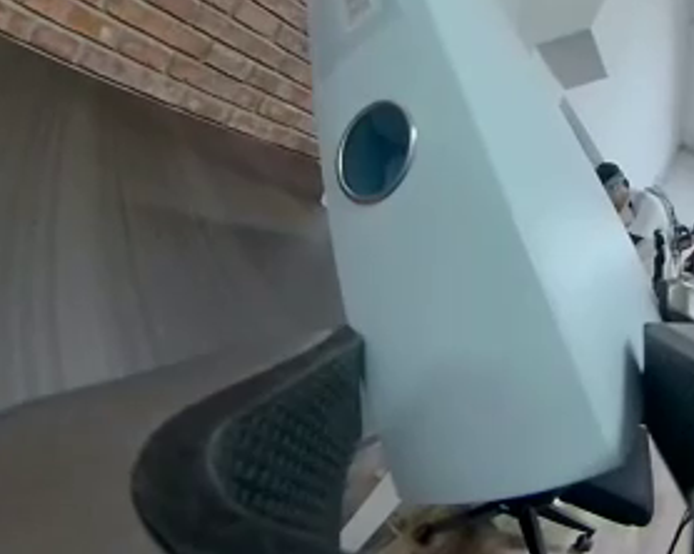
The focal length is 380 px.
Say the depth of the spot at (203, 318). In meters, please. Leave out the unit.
0.43
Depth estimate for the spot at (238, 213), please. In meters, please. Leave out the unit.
0.66
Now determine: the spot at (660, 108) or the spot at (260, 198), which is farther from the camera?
spot at (660, 108)
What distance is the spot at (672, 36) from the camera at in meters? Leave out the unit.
1.72
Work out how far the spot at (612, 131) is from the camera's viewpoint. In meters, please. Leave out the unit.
1.95
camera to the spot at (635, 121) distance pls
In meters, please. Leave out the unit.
2.13
